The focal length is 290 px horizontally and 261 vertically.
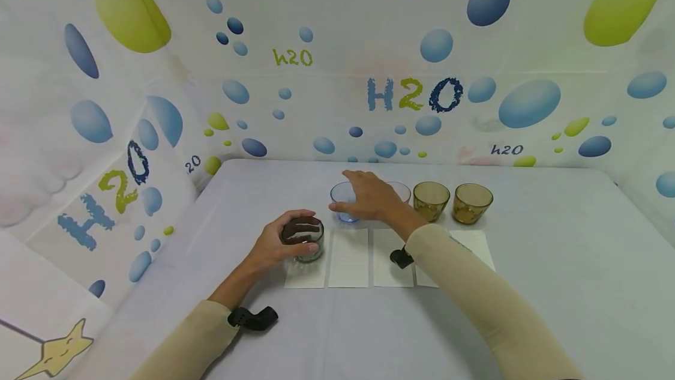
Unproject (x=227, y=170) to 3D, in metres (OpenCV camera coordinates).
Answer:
(-0.280, -0.054, 0.764)

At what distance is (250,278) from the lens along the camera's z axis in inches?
18.24

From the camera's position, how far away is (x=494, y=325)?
0.302m

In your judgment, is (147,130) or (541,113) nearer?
(147,130)

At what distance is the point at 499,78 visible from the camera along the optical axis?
55.1 centimetres

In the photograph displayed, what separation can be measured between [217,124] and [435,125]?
1.779 feet

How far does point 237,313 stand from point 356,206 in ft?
0.841

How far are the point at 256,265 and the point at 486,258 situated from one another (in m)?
0.415

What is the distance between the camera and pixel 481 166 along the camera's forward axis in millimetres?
735

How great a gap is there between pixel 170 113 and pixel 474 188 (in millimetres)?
680

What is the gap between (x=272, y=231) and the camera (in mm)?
497

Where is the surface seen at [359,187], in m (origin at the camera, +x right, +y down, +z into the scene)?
(0.041, -0.004, 0.517)

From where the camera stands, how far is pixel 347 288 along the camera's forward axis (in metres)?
0.501

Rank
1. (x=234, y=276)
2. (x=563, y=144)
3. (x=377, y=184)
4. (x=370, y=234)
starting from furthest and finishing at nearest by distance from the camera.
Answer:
(x=563, y=144) > (x=370, y=234) > (x=377, y=184) > (x=234, y=276)

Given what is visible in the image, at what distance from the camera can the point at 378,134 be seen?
0.700 meters

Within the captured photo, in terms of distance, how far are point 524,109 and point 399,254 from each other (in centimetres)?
46.1

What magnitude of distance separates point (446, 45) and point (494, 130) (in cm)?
26.6

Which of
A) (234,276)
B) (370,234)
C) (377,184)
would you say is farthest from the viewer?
(370,234)

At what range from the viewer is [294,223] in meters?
0.531

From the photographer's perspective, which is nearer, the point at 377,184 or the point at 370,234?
the point at 377,184

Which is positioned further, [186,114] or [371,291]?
[186,114]

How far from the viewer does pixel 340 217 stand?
2.056 feet

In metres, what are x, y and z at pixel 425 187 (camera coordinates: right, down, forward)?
(0.194, -0.007, 0.617)
